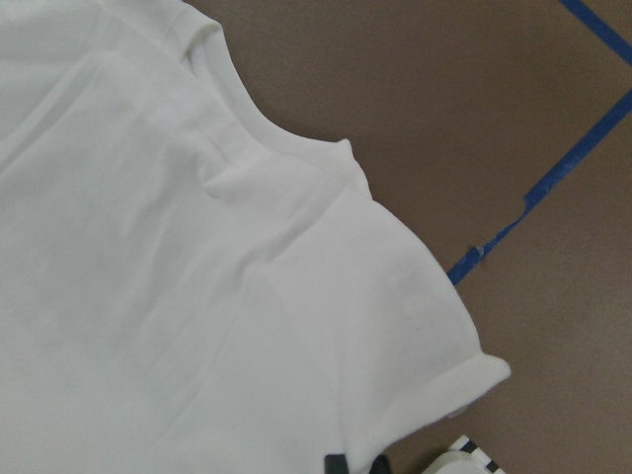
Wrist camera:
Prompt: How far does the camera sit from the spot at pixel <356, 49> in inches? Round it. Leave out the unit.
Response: 13

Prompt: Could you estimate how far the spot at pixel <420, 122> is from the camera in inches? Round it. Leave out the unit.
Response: 12

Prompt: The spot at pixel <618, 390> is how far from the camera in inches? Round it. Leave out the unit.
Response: 12

